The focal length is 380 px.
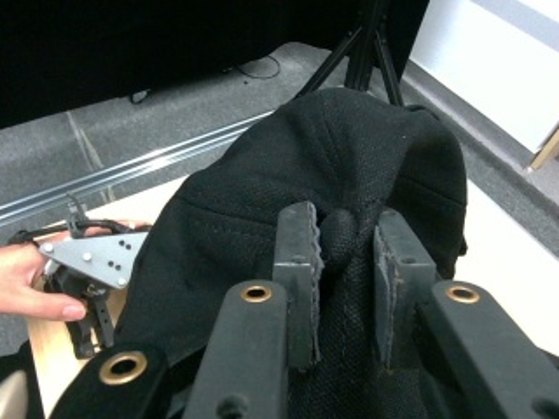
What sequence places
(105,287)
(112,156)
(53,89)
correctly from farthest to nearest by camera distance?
(112,156) > (53,89) > (105,287)

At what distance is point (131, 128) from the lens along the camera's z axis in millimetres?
1524

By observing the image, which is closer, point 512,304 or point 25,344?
point 512,304

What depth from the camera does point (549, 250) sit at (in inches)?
47.75

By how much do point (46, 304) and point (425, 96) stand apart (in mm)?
1682

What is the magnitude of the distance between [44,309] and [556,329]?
1.772 ft

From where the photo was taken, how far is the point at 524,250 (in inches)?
19.37

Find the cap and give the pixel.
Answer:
(345,164)

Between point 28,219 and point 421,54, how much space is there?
5.329 ft

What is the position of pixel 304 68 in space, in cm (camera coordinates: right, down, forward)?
(12.3, -67.0, 180.3)

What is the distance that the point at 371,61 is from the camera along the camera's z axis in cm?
150.2

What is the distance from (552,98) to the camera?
123.0 cm

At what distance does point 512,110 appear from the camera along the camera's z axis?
4.492ft

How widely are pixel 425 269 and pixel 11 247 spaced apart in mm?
403

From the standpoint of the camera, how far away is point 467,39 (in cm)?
139.5

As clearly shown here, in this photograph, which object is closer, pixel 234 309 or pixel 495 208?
pixel 234 309

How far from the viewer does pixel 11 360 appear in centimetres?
50.8

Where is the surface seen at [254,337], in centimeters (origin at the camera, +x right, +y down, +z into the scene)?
(-0.4, 2.1, 6.1)
